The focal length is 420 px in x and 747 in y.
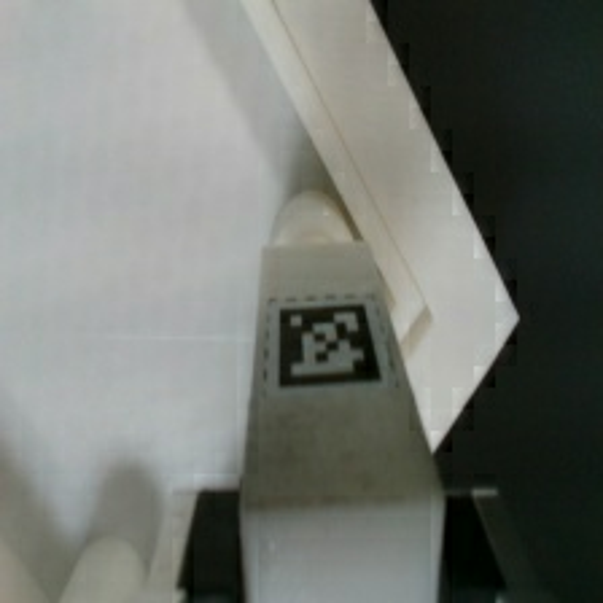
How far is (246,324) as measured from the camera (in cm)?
16.1

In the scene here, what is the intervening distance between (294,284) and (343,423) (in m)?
0.032

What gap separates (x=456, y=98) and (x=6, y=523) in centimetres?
19.8

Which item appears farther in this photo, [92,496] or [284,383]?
[92,496]

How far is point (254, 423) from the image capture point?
0.069 m

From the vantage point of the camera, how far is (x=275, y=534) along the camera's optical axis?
6.1 cm

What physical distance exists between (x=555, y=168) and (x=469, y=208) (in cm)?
3.2

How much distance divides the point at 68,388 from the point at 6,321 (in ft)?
0.085

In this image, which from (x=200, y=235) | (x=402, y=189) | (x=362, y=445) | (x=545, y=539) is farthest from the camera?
(x=545, y=539)

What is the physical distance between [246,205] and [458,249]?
73 mm

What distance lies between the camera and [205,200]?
15.4 centimetres

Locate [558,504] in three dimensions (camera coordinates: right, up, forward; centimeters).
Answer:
(10.4, -4.8, 17.6)

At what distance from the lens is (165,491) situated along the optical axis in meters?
0.170

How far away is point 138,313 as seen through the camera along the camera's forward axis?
0.159 m

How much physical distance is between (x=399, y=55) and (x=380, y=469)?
0.110 metres

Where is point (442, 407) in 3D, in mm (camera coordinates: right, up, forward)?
(45, -21, 141)

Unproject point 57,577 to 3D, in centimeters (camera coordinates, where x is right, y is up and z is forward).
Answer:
(-10.2, -6.5, 17.5)

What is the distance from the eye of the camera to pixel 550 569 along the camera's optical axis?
0.180 metres

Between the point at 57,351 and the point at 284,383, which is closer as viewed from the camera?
the point at 284,383

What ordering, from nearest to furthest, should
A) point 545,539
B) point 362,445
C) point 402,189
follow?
point 362,445 < point 402,189 < point 545,539

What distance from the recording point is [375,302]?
9.1 centimetres

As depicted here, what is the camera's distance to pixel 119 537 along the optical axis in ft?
0.565

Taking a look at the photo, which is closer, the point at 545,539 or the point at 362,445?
the point at 362,445
